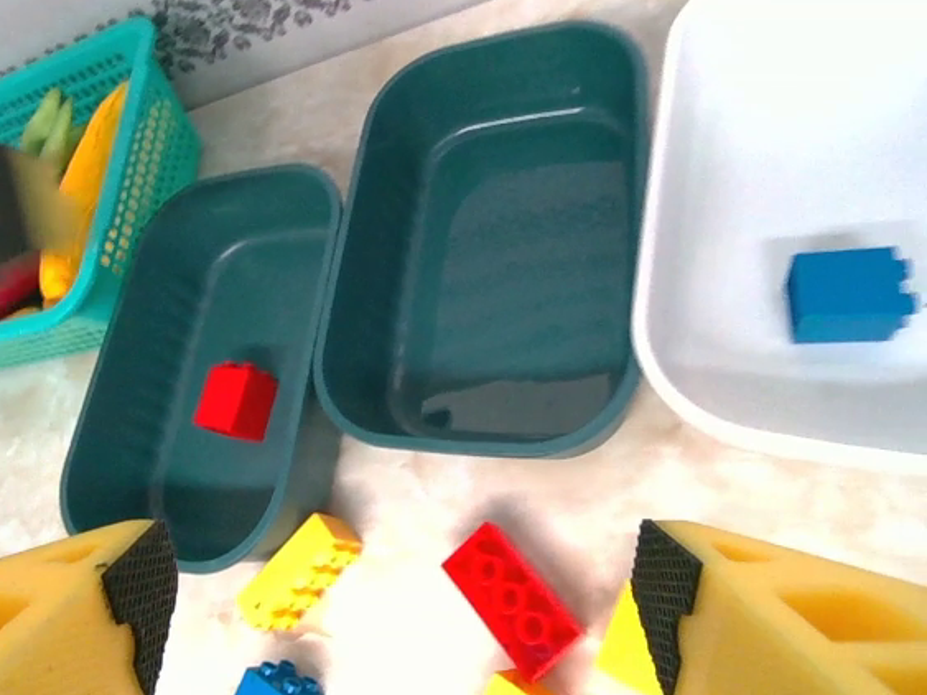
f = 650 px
What's the camera depth reading for the white tub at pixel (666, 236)? Use a full sentence. -> Relative to the camera, the white tub sits at a depth of 30.1 centimetres.
Does reaching the white tub mean moving the hand left or right? Use a full sentence. -> To bring the tool in line with the white tub, nudge it right.
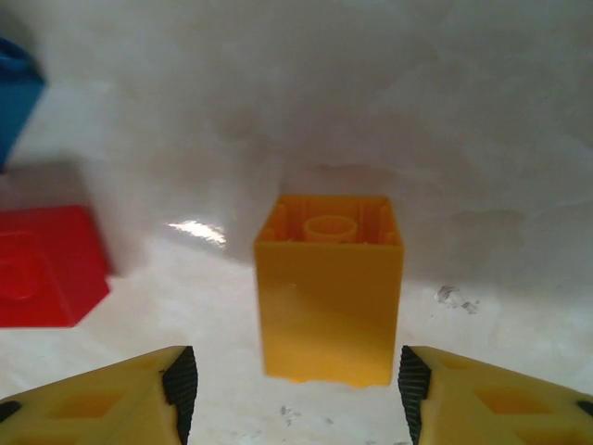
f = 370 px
What's the camera depth reading for the orange-yellow brick at pixel (331, 297)? Use a full sentence. -> Relative to the camera, the orange-yellow brick at pixel (331, 297) sits at a depth of 7.9 centimetres.
Does reaching the red brick at pixel (43, 269) mean moving the hand left or right? Use a full sentence. -> To bring the tool in line with the red brick at pixel (43, 269), nudge it left.
